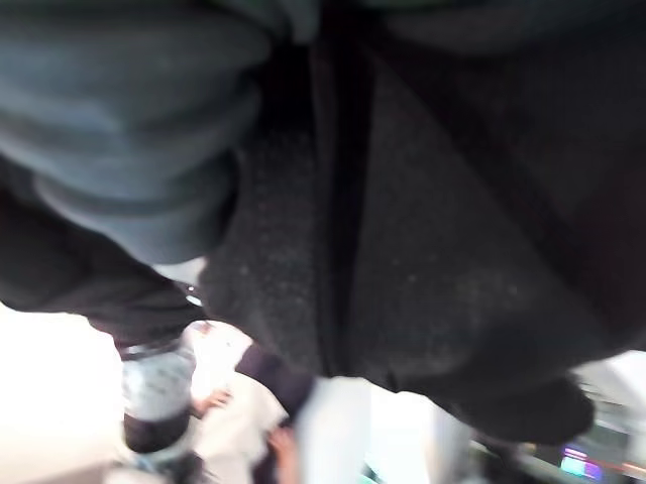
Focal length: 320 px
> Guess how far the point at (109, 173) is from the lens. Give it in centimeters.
approximately 7.5 centimeters
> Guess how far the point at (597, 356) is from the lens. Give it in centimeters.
approximately 8.3 centimeters
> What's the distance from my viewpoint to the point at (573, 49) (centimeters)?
approximately 6.7 centimeters
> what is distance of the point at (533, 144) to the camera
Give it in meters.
approximately 0.076 meters
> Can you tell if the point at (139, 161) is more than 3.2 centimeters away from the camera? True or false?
true
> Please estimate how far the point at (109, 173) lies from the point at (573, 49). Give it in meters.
approximately 0.106 meters
